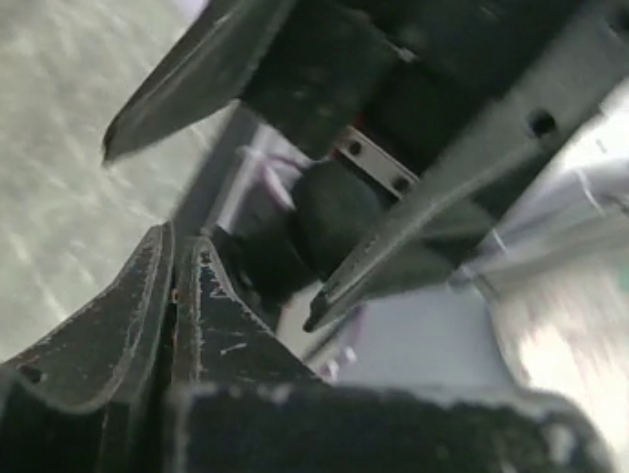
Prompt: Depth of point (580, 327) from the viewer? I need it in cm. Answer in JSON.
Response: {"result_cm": 84.3}

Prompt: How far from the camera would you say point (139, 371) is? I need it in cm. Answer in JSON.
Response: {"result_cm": 7.9}

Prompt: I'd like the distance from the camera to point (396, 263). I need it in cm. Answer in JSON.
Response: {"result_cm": 21.0}

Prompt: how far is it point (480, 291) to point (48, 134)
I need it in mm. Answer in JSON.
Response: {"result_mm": 595}

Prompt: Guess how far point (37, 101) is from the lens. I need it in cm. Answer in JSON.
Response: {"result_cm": 48.9}

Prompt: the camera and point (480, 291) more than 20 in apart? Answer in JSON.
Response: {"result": true}

